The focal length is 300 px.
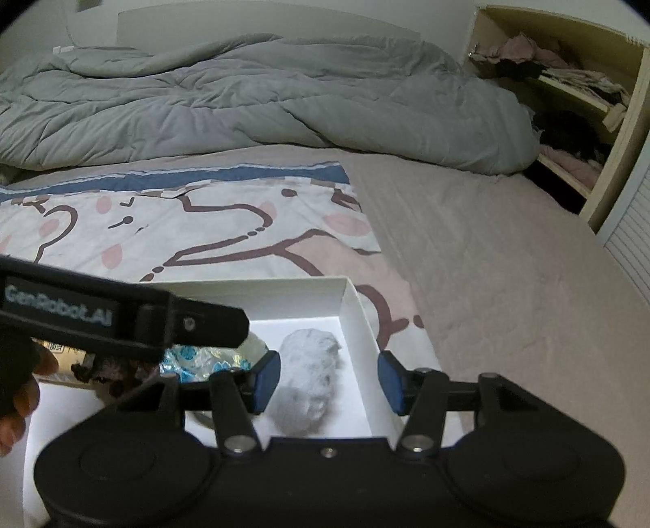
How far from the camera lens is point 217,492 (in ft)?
0.132

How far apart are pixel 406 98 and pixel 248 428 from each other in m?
0.867

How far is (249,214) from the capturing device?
1.276ft

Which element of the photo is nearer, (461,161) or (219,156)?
(219,156)

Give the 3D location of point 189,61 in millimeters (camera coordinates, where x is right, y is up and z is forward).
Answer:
(-434, 676, 667)

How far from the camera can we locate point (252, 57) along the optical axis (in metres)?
0.689

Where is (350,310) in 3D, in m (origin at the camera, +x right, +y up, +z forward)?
(0.017, -0.026, 0.262)

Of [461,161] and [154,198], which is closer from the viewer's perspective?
[154,198]

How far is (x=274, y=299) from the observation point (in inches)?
10.46

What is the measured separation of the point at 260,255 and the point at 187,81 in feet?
2.219

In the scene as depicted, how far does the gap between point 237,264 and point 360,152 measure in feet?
1.570

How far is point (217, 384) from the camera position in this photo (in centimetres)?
8.3

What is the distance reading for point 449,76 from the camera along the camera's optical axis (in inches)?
30.72

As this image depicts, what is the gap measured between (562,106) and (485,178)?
25.59 inches

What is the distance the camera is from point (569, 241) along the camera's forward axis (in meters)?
0.531

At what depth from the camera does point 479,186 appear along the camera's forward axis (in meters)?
0.649

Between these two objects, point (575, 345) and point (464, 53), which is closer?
point (575, 345)

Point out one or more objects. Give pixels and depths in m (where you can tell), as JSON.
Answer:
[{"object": "lace roll", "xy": [309, 378]}, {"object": "grey duvet", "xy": [244, 102], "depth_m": 0.555}, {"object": "pouch", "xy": [203, 360], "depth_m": 0.195}]
